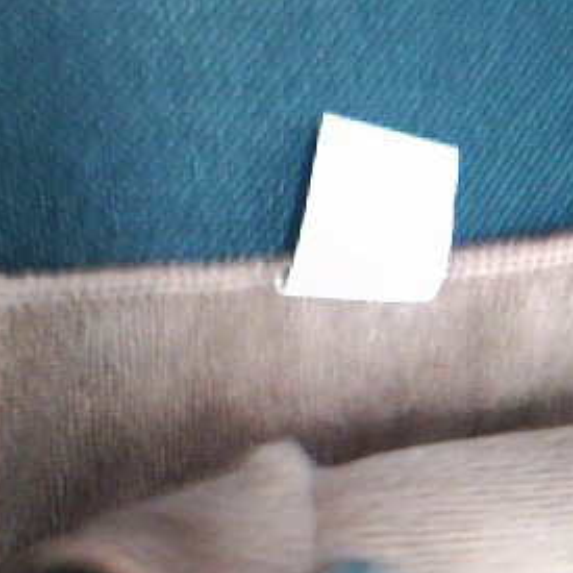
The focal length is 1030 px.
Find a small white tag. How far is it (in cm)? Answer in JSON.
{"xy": [369, 211], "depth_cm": 18.8}
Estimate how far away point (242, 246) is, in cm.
17.9
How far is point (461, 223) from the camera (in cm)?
19.5
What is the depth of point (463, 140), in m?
0.196
